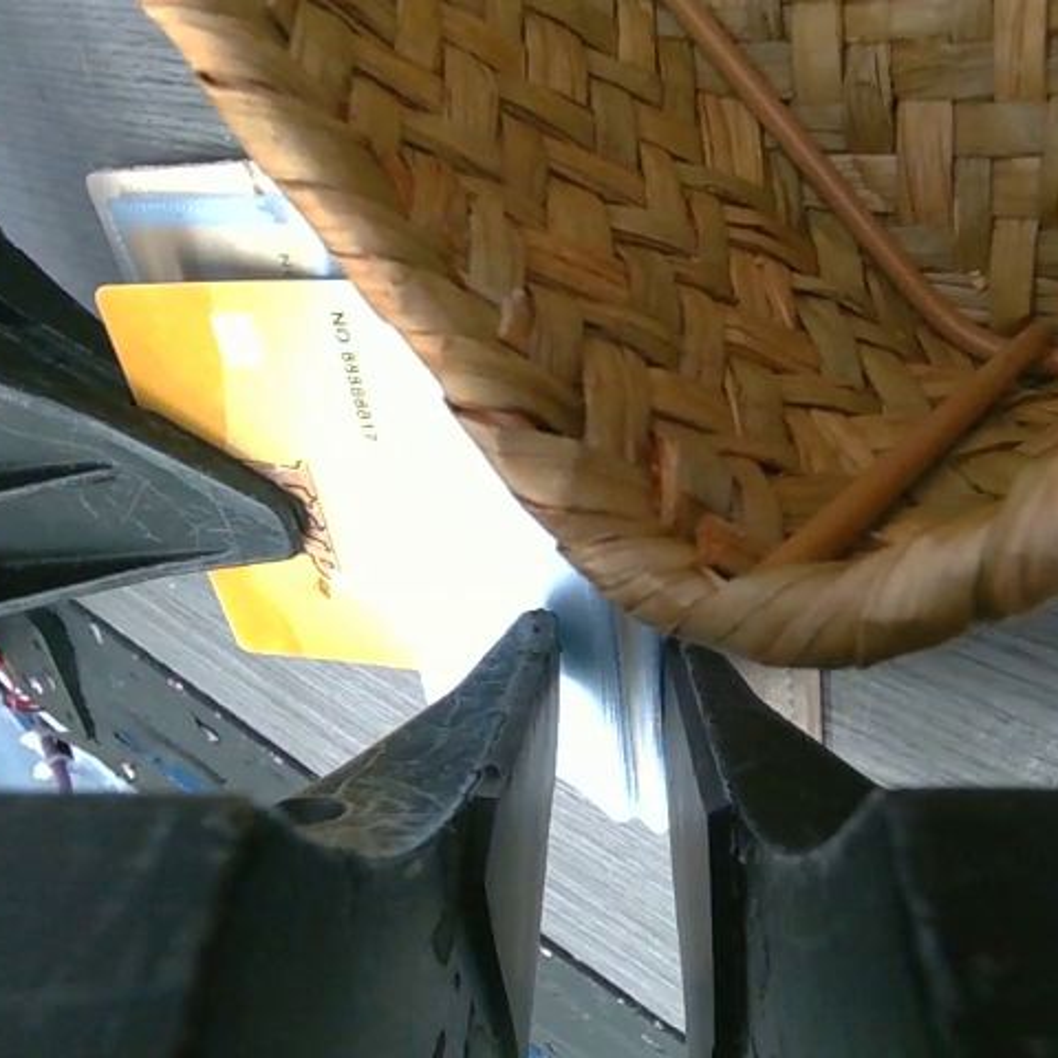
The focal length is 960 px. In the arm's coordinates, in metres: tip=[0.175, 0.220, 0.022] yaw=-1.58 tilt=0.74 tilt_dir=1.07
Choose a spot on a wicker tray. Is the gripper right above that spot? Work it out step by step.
Wicker tray: at (684, 358)
Where the gripper would land: (609, 640)
Error right in the image: about 0.035 m
Error up in the image: about 0.065 m
Image right, in the arm's axes = (cos(yaw), sin(yaw)) = (cos(-1.58), sin(-1.58)) = (-0.009, -1.000)
Image up, in the arm's axes = (-sin(yaw), cos(yaw)) = (1.000, -0.009)
Move = error right * image right + error up * image up = 0.035 * (-0.009, -1.000) + 0.065 * (1.000, -0.009) = (0.065, -0.036) m
Goal = tip + move = (0.175, 0.220) + (0.065, -0.036) = (0.240, 0.184) m
Distance to move = sqrt(0.065^2 + (-0.036)^2) = 0.074 m
Lined up (within 0.02 m)? 0.074 >= 0.02, so no
